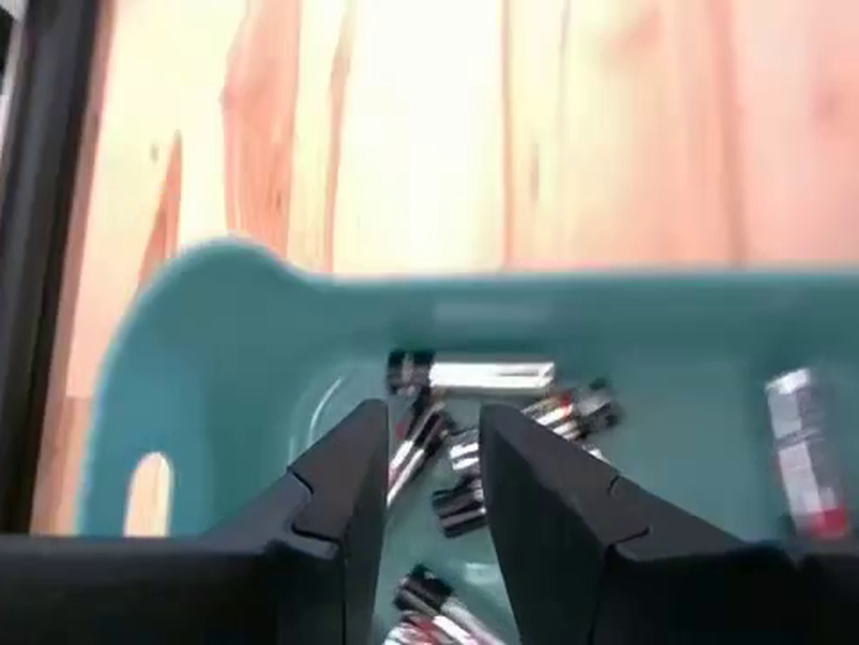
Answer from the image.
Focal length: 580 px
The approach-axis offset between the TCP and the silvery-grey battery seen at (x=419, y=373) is 6 cm.
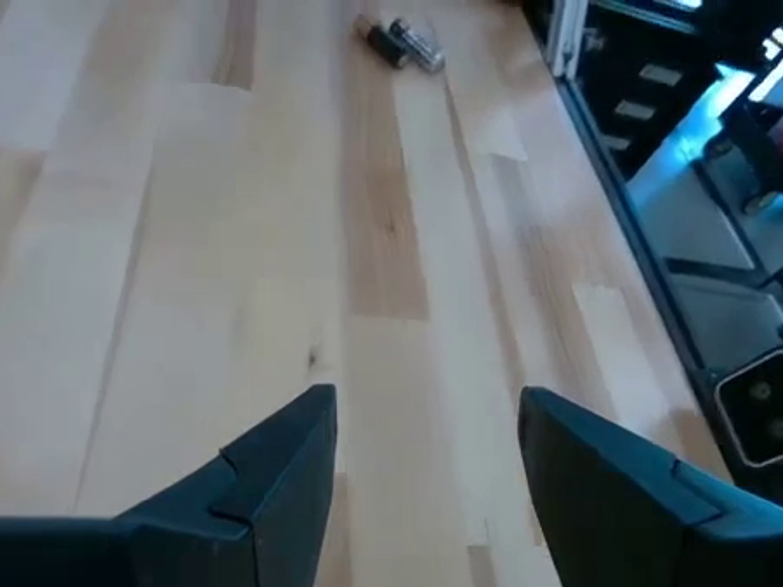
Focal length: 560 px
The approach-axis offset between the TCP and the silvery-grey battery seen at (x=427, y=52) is 33 cm.
